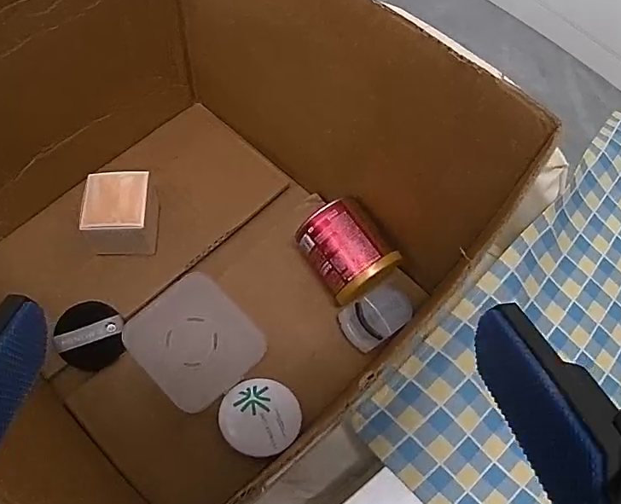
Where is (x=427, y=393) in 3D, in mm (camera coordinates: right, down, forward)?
(79, 97, 341)

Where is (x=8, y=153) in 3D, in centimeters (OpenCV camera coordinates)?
(-23.4, -6.9, 35.8)

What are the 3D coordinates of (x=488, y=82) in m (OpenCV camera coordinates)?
(0.089, -0.080, 0.239)

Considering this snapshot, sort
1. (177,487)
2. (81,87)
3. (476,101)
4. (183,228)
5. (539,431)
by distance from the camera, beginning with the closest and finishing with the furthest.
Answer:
(539,431), (476,101), (177,487), (81,87), (183,228)

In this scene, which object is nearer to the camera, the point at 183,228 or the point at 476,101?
the point at 476,101

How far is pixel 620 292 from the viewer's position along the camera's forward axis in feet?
1.25

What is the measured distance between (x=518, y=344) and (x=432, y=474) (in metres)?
0.26

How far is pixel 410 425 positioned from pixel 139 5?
1.174 ft

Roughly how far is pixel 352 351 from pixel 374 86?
0.20 metres

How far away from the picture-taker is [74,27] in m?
0.32

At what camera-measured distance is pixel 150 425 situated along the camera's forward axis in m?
0.35

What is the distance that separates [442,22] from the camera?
1.16 metres

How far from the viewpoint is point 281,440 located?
34.8 centimetres

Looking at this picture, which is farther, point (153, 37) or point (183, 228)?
point (183, 228)

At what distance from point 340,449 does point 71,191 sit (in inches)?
12.32

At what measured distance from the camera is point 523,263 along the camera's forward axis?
1.239 ft

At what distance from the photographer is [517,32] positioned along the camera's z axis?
1.16 meters

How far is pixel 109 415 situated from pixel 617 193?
457mm

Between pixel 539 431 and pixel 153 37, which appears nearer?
pixel 539 431

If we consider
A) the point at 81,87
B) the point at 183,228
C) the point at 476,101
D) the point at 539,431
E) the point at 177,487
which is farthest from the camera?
the point at 183,228

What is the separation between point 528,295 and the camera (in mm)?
373

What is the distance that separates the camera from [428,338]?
361mm

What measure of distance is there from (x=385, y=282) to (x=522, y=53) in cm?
98.5
